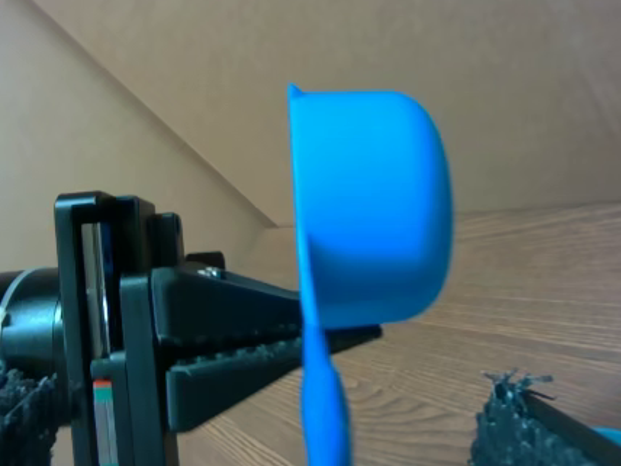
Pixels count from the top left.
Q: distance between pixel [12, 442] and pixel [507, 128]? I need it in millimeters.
~500 mm
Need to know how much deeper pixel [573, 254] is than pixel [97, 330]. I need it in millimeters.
~358 mm
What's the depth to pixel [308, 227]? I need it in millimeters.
~126 mm
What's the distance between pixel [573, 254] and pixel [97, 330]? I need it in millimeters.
~484 mm
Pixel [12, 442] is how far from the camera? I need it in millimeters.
~73 mm
